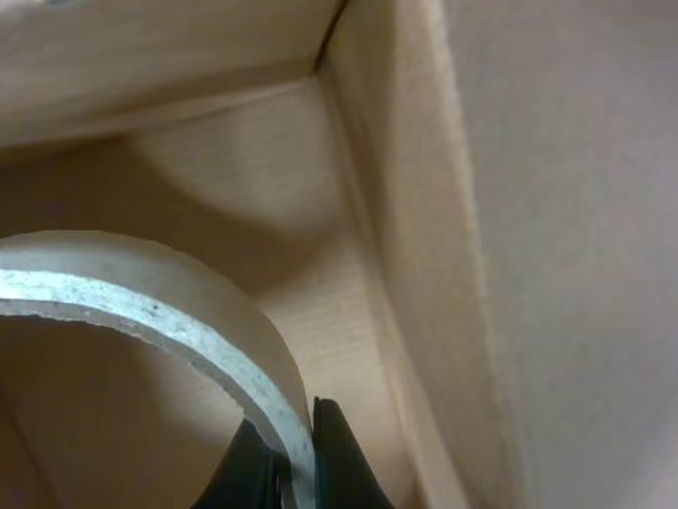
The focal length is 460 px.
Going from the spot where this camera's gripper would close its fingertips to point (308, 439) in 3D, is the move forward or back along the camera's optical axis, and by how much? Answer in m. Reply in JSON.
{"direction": "back", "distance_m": 0.019}

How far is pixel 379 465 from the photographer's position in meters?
0.168

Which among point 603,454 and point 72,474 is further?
point 72,474

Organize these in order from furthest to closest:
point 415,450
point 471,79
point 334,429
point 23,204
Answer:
point 415,450, point 23,204, point 334,429, point 471,79

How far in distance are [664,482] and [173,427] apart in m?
0.134

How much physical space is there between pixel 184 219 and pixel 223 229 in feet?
0.042

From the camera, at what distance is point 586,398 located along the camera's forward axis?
64mm

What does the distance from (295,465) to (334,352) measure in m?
0.081

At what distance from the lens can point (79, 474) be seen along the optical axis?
0.152m

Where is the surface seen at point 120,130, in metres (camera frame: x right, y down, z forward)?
(-0.062, -0.035, 0.125)

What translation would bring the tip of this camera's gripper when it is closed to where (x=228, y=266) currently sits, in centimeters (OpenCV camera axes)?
(-2.7, -3.1, 5.1)

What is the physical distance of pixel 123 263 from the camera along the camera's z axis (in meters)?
0.069

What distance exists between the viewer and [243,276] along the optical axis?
0.146 metres

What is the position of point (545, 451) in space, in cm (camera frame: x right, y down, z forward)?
(2.6, 2.5, 6.1)

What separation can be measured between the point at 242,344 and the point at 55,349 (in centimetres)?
10.7

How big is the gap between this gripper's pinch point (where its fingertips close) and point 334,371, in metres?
0.064

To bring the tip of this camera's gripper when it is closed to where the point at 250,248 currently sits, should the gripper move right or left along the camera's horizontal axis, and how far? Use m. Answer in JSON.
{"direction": "left", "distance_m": 0.019}

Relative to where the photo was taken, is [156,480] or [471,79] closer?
[471,79]

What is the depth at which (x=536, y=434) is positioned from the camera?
5.9cm

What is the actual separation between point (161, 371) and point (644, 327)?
0.132 m

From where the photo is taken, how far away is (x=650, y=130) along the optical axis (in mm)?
66

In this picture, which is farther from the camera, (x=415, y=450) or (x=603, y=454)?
(x=415, y=450)

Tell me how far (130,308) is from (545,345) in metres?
0.055

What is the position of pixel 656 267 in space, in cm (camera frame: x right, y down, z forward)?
(4.6, 0.2, 7.1)

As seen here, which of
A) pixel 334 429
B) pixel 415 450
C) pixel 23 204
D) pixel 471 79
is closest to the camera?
pixel 471 79

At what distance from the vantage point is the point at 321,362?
0.513 feet

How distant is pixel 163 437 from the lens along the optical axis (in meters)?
0.153
